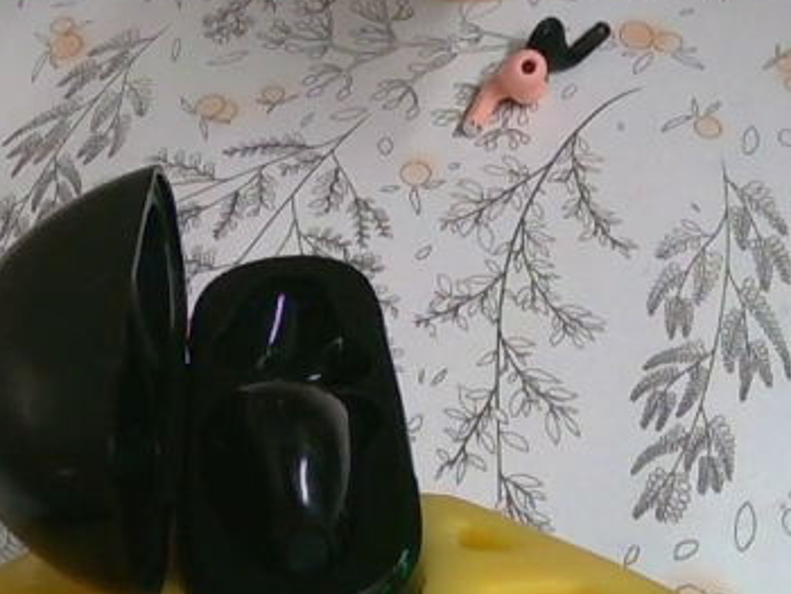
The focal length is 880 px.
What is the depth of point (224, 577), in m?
0.066
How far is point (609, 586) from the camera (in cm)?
6.9
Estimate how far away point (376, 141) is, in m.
0.269
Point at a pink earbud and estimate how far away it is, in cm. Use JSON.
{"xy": [518, 82], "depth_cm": 25.9}
